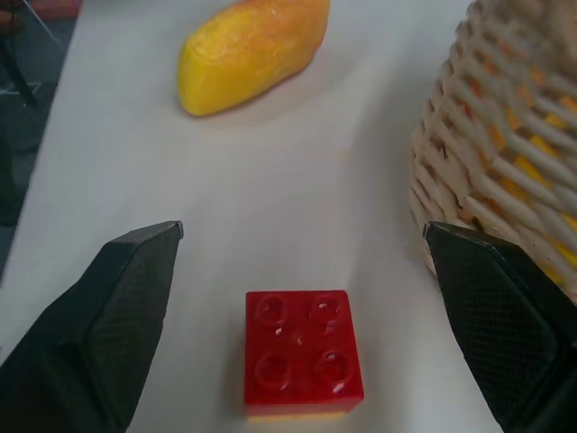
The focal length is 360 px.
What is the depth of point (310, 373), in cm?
9.8
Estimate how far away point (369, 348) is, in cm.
13.1
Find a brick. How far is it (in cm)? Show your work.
Pixel: (303, 352)
Edges: (301, 290), (304, 414)
Apparent size = sqrt((304 - 301)^2 + (414 - 290)^2) = 124 px
Real size: about 3.5 cm
Distance from the camera = focal length * real size / apparent size = 360 * 3.5 / 124 = 10.2 cm
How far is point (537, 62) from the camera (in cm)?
9.0
